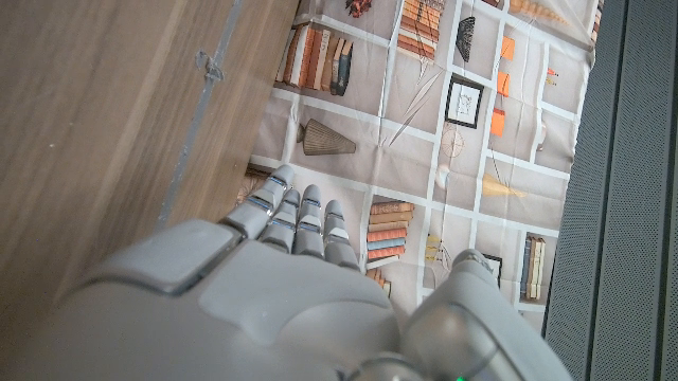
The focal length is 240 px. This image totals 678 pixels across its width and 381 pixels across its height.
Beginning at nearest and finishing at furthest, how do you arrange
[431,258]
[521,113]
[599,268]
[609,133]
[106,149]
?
[106,149] → [431,258] → [521,113] → [599,268] → [609,133]

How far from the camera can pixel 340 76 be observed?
1.752 ft

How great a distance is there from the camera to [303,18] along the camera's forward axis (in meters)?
0.525

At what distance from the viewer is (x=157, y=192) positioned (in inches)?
8.23

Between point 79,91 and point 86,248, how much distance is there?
0.298 ft

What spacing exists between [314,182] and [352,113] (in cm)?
17.1

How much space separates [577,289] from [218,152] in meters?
1.534

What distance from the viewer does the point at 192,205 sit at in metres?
0.285

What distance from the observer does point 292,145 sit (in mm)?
520

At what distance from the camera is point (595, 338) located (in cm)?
100.7

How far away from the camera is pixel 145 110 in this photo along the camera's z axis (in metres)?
0.168

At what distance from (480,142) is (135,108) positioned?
678 millimetres

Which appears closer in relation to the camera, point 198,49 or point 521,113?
point 198,49

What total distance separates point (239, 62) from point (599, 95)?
1.681 m

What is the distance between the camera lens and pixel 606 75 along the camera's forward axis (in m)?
1.178

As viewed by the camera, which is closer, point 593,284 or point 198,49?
point 198,49

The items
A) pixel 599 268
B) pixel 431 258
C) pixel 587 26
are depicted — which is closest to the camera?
pixel 431 258

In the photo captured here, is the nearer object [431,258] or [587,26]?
[431,258]

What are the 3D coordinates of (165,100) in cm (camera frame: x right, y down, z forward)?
(-14.0, -7.2, 18.6)

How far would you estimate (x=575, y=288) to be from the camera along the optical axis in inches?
43.02

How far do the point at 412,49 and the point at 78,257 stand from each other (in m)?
0.650

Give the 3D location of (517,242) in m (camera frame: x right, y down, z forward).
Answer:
(0.474, 0.111, 0.640)

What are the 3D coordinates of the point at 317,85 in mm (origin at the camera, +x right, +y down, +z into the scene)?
(-58, -235, 526)
